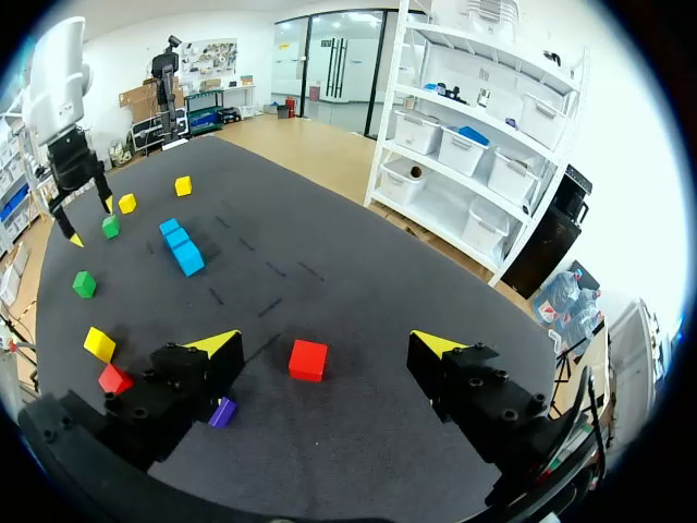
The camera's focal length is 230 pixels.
<question>For this image, determine the depth of the red cube at (307,361). In centimeters, please.</question>
<answer>18.7 cm</answer>
<question>Does the surface at (520,324) appear closer to the camera than the surface at (463,151) in this picture?</question>
<answer>Yep</answer>
<question>In this picture, how far from the camera is the surface at (413,198), in centimeters?</question>
<answer>153.9 cm</answer>
<question>Tell me: the surface at (474,179) or the surface at (285,136), which is nearer the camera?</question>
<answer>The surface at (474,179)</answer>
